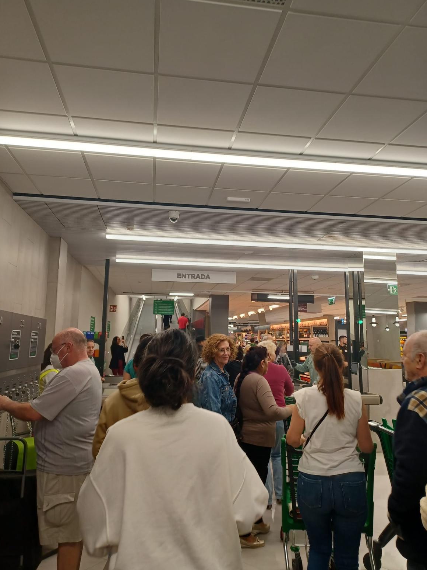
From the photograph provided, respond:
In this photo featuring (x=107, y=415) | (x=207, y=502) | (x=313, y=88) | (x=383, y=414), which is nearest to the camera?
(x=207, y=502)

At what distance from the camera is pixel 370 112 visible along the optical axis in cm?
345

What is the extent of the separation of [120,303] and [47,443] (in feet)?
53.5

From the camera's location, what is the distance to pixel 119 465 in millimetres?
1173

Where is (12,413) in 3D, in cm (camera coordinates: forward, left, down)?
(238, 118, 76)

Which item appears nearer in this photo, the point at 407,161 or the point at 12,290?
the point at 407,161

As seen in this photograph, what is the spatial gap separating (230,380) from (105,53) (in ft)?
10.9

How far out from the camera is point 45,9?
8.00 ft

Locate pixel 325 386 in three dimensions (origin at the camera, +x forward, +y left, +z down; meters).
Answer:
(2.40, -0.66, 0.60)

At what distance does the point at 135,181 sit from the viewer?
4900mm

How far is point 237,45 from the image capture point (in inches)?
106

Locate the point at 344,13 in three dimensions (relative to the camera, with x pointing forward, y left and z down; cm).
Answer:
(245, -79, -162)

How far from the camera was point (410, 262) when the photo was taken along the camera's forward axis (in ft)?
31.3

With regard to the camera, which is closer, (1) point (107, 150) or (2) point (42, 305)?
(1) point (107, 150)

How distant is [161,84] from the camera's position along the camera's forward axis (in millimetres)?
3122

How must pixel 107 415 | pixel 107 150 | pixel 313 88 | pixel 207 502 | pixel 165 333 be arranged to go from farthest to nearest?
pixel 107 150
pixel 313 88
pixel 107 415
pixel 165 333
pixel 207 502

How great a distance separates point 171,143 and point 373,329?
5.72 m

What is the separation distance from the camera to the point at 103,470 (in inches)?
46.6

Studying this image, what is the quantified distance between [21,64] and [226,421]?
9.65 feet

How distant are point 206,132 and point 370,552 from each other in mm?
3553

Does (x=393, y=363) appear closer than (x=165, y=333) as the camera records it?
No

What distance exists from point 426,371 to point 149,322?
20.3 metres

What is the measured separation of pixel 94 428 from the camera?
2606mm
